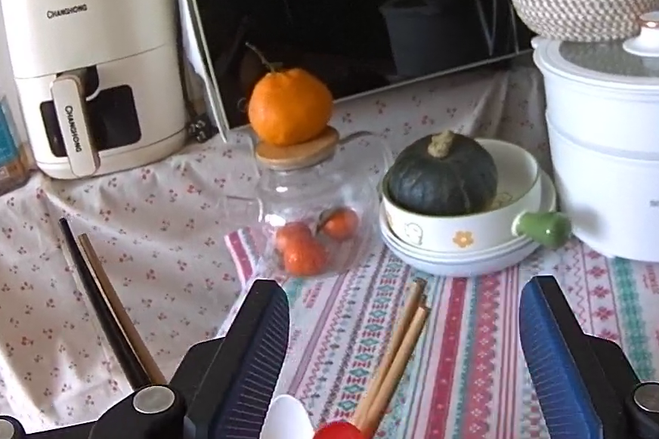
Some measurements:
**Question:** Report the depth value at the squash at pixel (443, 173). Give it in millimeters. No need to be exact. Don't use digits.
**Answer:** four hundred ninety-eight millimetres

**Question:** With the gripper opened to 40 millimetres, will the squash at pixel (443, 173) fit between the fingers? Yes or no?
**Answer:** no

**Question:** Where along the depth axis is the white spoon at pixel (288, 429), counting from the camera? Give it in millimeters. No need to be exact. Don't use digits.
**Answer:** two hundred seventeen millimetres

